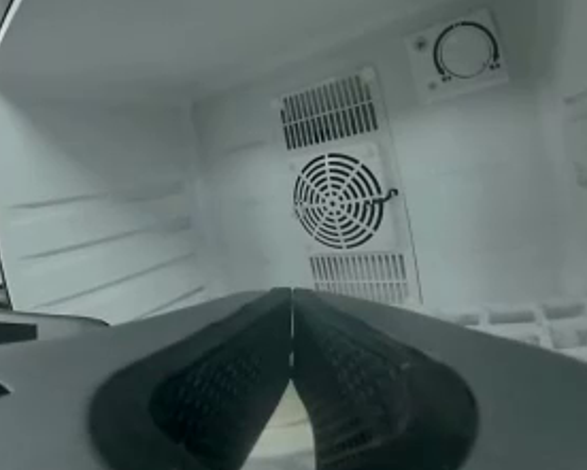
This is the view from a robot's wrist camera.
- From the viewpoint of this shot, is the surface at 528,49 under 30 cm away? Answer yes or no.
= Yes.
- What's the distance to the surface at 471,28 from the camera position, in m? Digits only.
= 0.171
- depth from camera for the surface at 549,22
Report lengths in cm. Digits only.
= 11.9
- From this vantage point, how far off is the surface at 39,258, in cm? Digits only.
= 22.6
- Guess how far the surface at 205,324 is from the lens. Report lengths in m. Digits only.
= 0.096
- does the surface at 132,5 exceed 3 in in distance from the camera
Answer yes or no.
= Yes.
